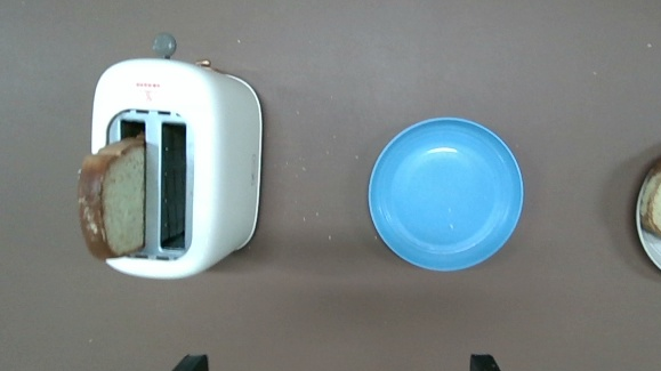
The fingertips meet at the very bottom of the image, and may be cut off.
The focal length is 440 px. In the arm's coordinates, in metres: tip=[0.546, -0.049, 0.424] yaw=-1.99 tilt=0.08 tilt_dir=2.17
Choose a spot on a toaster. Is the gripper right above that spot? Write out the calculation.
Toaster: at (218, 170)
Where the gripper would land: (375, 192)
Error right in the picture ≈ -0.154 m
Error up in the picture ≈ 0.045 m
Picture right, in the arm's axes = (cos(yaw), sin(yaw)) = (cos(-1.99), sin(-1.99)) = (-0.407, -0.913)
Picture up, in the arm's axes = (-sin(yaw), cos(yaw)) = (0.913, -0.407)
Move = error right × picture right + error up × picture up = -0.154 × (-0.407, -0.913) + 0.045 × (0.913, -0.407) = (0.104, 0.122) m
Target = tip + move = (0.546, -0.049) + (0.104, 0.122) = (0.650, 0.073) m
Distance to move = √(0.104² + 0.122²) = 0.160 m
Lined up (within 0.02 m)? 0.160 ≥ 0.02, so no
